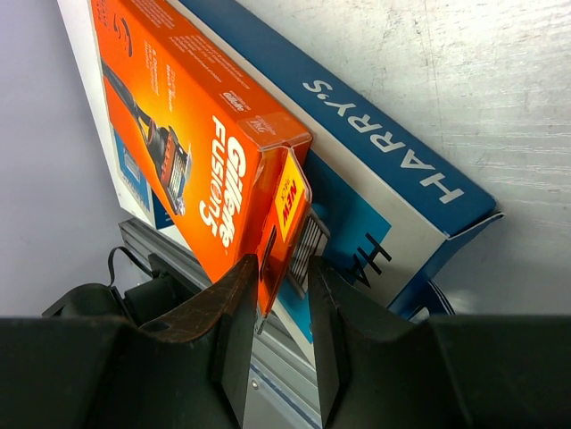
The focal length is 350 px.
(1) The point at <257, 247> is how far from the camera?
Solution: ~15.7cm
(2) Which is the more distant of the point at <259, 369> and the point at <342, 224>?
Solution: The point at <259, 369>
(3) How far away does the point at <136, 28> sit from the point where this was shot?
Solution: ~16.2cm
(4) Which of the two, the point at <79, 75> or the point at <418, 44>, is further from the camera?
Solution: The point at <79, 75>
